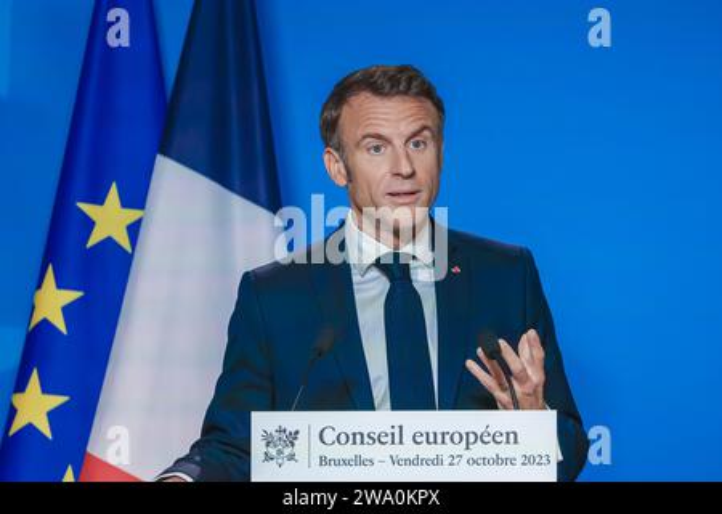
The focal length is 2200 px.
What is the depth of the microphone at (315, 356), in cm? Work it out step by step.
Edges: (331, 326), (293, 410)
Physical span parallel to the image plane ≈ 27.0 cm
Span in the image = sqrt((331 - 293)^2 + (410 - 326)^2) = 92 px
Depth = focal length * physical span / span in the image = 2200 * 27.0 / 92 = 645.7 cm
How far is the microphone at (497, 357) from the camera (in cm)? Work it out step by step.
Edges: (480, 336), (519, 408)
Physical span parallel to the image plane ≈ 24.3 cm
Span in the image = sqrt((519 - 480)^2 + (408 - 336)^2) = 82 px
Depth = focal length * physical span / span in the image = 2200 * 24.3 / 82 = 652.0 cm
